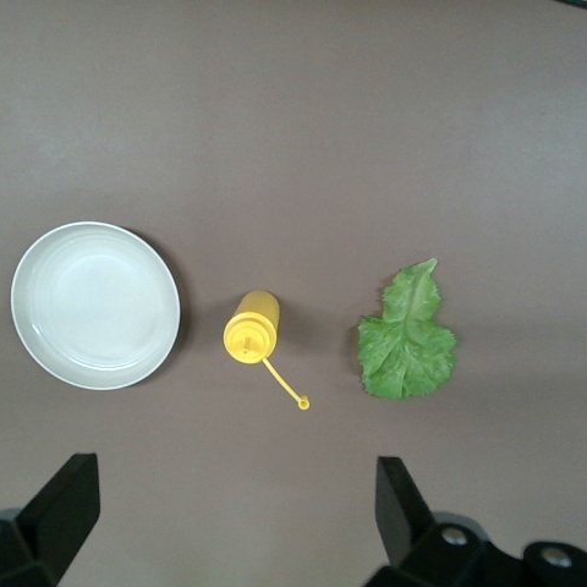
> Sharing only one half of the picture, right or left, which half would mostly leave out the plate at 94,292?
right
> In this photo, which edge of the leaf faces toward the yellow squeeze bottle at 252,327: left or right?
left
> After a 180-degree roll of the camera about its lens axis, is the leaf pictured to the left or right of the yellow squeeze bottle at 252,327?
left
